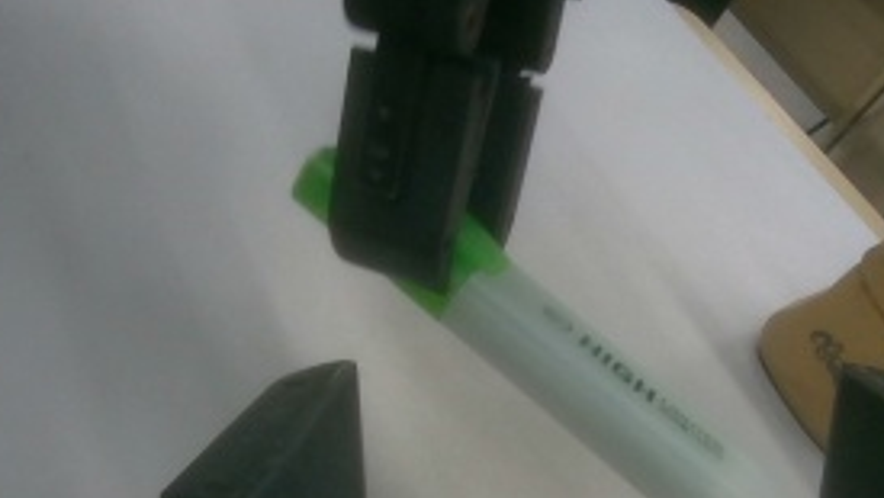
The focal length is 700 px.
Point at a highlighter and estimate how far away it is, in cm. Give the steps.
Position in the image: (573, 374)
Edge pixels: (578, 436), (637, 368)
Apparent size = sqrt((637 - 578)^2 + (436 - 368)^2) = 90 px
True size: about 1.8 cm
Depth = focal length * true size / apparent size = 700 * 1.8 / 90 = 14.0 cm
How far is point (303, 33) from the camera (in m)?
0.31
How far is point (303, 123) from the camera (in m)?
0.27
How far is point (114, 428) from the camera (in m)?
0.17
